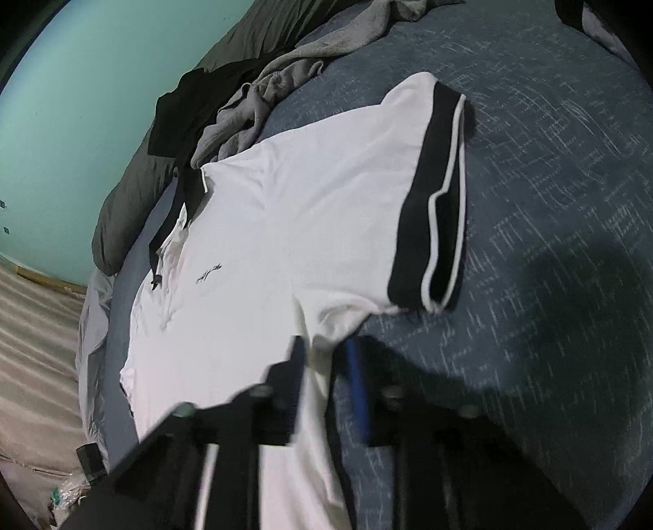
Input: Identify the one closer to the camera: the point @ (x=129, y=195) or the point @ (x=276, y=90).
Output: The point @ (x=276, y=90) sits closer.
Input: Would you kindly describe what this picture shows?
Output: A white shirt with black bands on its sleeve lies on a dark blue-grey patterned cover, with grey and black fabrics behind it and dark gripper jaws in the foreground.
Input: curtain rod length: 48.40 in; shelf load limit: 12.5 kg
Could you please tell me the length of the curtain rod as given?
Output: The curtain rod's length is given as 48.40 in.
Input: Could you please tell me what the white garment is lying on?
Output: A dark blue-grey patterned cover
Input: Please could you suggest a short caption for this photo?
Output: Gripper above a white shirt
